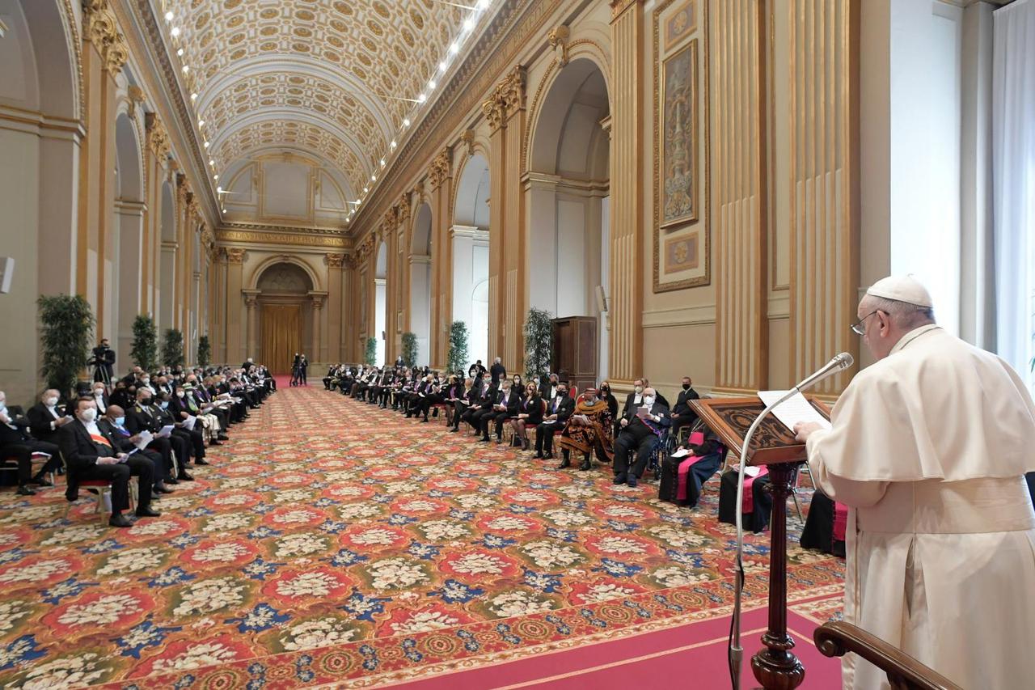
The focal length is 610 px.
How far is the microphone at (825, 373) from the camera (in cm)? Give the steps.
Edge pixels: (791, 389), (853, 356)
True size parallel to the image plane ≈ 21.9 cm
Apparent size = sqrt((853 - 791)^2 + (389 - 356)^2) = 70 px
Distance from the camera = focal length * true size / apparent size = 610 * 21.9 / 70 = 190.8 cm
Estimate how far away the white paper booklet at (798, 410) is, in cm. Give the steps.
Edge pixels: (758, 392), (830, 425)
True size parallel to the image plane ≈ 29.3 cm
Apparent size = sqrt((830 - 758)^2 + (425 - 392)^2) = 79 px
Distance from the camera = focal length * true size / apparent size = 610 * 29.3 / 79 = 226.2 cm
